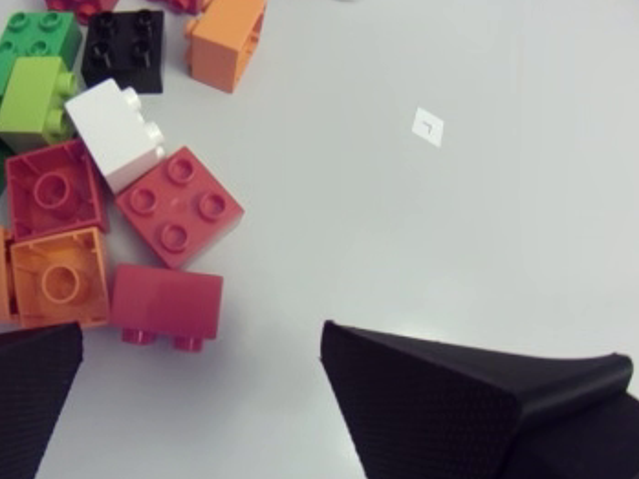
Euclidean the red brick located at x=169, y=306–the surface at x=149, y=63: 92 millimeters
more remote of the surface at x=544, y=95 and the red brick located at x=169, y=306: the surface at x=544, y=95
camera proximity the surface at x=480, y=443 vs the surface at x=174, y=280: the surface at x=480, y=443
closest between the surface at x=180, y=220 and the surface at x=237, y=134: the surface at x=180, y=220
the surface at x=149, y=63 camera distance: 137 millimeters
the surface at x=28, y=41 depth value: 124 millimeters
